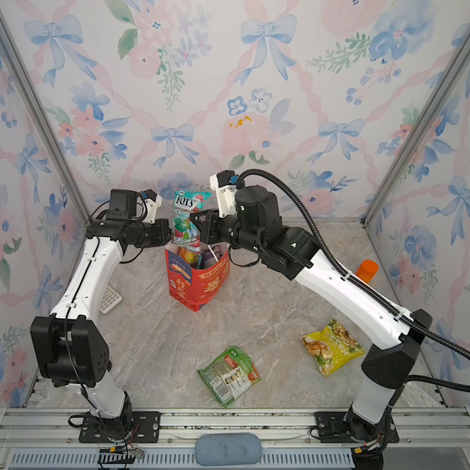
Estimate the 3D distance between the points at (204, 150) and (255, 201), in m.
0.62
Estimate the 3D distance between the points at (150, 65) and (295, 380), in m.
0.98
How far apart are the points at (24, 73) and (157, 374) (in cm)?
92.4
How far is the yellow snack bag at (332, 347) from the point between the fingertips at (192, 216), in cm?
56.7
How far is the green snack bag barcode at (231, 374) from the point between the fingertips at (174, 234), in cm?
43.1
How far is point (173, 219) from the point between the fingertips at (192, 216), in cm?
7.8
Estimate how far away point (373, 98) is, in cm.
88.9
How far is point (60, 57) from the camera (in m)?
0.80
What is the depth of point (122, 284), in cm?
103.7
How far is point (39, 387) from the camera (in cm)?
83.2
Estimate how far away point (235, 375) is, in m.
0.83
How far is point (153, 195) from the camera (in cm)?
76.9
